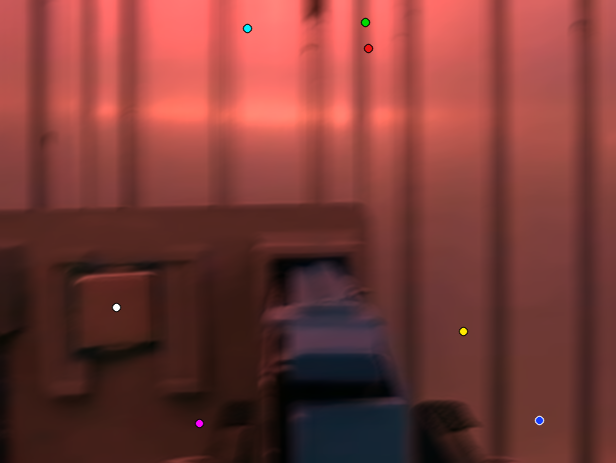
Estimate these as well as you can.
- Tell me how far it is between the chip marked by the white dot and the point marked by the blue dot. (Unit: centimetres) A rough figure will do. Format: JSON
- {"result_cm": 19}
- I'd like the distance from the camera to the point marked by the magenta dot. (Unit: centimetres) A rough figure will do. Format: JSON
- {"result_cm": 26}
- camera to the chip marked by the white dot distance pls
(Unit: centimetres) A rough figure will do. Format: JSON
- {"result_cm": 25}
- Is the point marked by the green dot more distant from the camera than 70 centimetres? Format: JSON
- {"result": false}
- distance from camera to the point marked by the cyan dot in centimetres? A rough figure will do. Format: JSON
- {"result_cm": 26}
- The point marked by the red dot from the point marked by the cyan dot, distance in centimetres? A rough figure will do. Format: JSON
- {"result_cm": 5}
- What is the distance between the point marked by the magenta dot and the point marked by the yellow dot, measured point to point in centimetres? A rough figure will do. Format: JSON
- {"result_cm": 12}
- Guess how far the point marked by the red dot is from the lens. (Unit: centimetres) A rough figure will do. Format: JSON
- {"result_cm": 27}
